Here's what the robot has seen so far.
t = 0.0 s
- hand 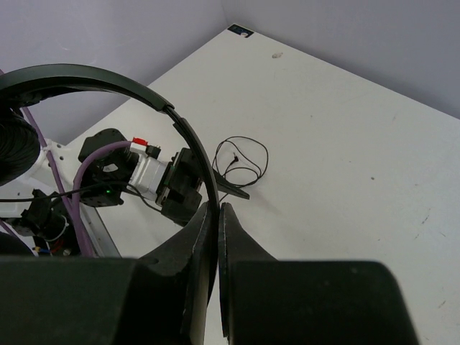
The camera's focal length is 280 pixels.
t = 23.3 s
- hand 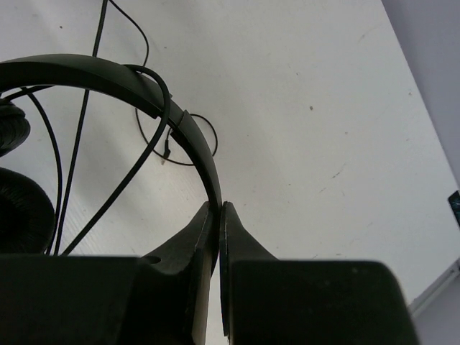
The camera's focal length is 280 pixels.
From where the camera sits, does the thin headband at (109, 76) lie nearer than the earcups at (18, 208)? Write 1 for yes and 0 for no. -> 1
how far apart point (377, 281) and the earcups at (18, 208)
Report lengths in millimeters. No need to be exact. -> 195 mm.
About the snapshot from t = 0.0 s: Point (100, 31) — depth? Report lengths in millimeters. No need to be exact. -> 771 mm.
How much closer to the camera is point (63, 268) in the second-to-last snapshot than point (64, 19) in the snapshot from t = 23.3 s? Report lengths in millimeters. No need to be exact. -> 297 mm.
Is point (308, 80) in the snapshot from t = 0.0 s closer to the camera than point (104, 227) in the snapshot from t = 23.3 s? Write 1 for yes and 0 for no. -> 0
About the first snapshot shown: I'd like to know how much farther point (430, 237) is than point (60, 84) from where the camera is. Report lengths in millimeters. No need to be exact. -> 338 mm.
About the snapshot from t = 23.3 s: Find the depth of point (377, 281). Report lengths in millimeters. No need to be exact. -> 34 mm.
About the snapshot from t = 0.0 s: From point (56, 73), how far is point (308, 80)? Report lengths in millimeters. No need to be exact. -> 706 mm.
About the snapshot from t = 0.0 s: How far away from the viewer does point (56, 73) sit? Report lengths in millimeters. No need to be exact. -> 122 mm.
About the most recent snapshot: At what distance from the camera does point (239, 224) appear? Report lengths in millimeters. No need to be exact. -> 108 mm.
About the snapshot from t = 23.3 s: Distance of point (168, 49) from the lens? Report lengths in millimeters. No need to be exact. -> 368 mm.
